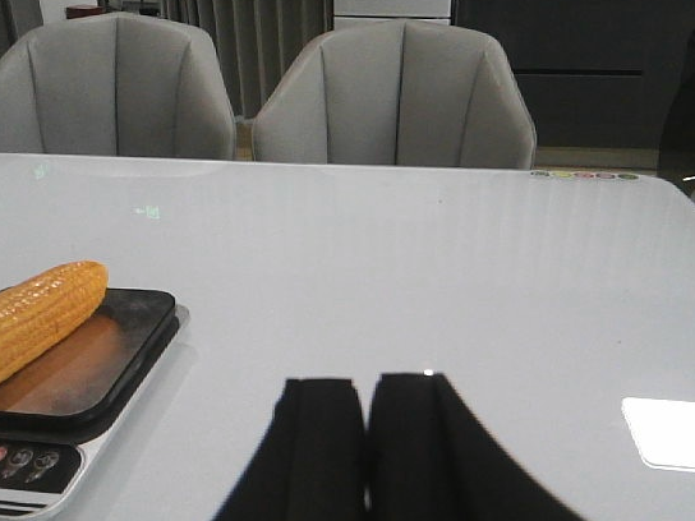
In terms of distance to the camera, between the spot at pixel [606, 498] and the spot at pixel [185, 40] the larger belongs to the spot at pixel [185, 40].
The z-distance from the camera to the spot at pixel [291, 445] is 85 millimetres.
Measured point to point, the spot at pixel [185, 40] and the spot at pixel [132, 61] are 113 millimetres apart.
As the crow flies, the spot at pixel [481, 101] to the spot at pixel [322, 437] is 1039 millimetres.
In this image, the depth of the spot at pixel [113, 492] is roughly 342 millimetres.
